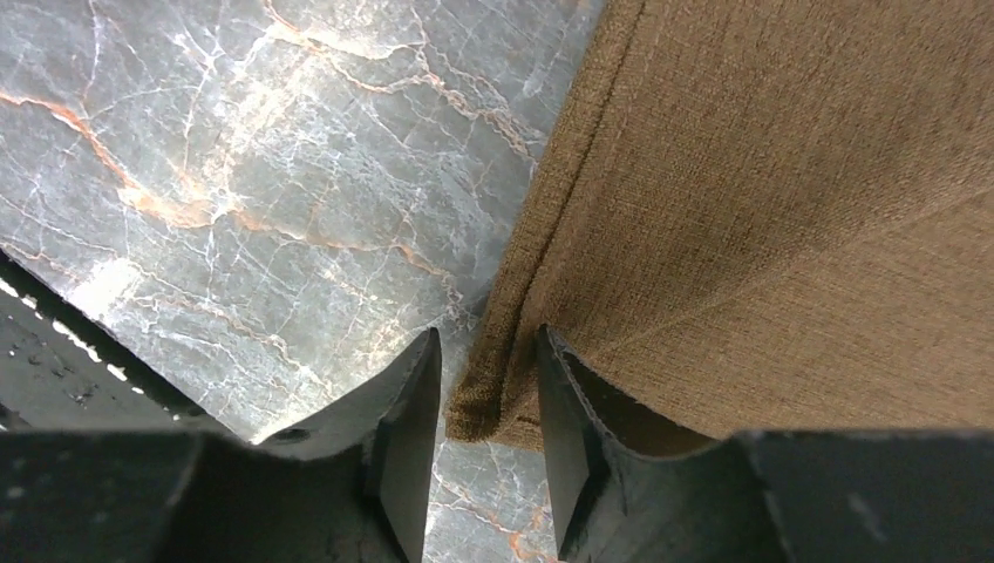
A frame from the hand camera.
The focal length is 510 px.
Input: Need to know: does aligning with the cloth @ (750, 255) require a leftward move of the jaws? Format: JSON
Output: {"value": false}
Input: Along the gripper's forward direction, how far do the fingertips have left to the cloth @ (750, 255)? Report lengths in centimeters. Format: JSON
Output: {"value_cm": 2.1}
